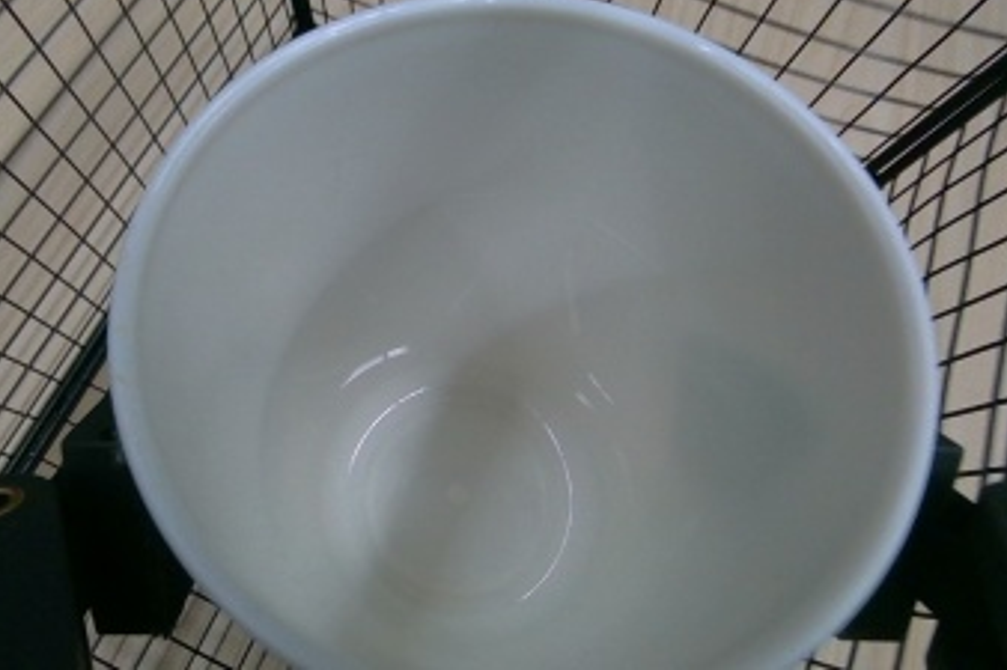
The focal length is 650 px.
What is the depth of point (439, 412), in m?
0.124
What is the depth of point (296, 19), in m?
0.245
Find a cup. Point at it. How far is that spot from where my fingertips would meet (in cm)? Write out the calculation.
Where the fingertips would meet: pixel (469, 355), depth ~ 11.4 cm
Cup: pixel (522, 326), depth ~ 11.3 cm
Forward = object depth - fingertip depth = 11.3 - 11.4 = -0.1 cm
Right of the fingertips ~ 0.9 cm
Down from the fingertips ~ -0.5 cm
Total distance = sqrt(forward**2 + right**2 + down**2) = sqrt((-0.1)**2 + 0.9**2 + (-0.5)**2) = 1.0 cm
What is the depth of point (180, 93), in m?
0.250
